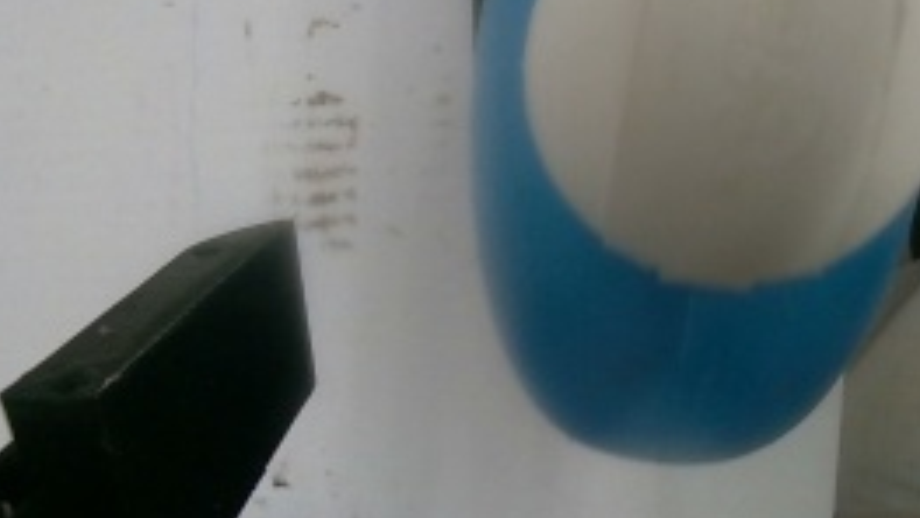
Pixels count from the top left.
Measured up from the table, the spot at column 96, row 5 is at 0 mm.
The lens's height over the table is 336 mm.
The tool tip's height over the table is 223 mm.
